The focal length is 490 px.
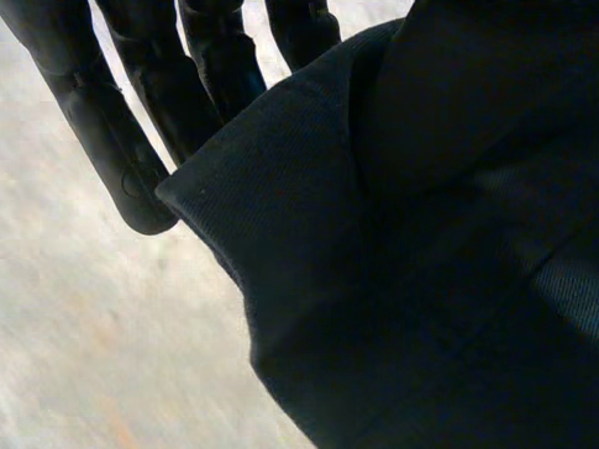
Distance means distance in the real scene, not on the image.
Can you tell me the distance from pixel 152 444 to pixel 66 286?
25.8cm

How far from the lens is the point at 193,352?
67.9cm

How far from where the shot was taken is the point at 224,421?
64.7cm

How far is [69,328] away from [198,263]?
0.667ft

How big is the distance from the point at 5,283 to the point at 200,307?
0.289 meters

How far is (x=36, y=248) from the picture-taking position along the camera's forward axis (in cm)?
71.4

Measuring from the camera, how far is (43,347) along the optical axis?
661 millimetres

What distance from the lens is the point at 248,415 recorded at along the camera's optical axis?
653 mm

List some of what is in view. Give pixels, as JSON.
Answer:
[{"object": "garment", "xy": [437, 355]}]

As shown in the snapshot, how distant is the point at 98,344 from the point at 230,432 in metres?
0.222

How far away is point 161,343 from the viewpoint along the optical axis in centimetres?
68.0

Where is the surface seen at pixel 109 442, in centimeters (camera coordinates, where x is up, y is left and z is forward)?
(-28.7, 25.0, 62.3)

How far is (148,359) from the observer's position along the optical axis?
67.0 cm

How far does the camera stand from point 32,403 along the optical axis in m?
0.632

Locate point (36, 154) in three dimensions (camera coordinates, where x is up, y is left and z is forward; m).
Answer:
(0.115, 0.432, 0.773)
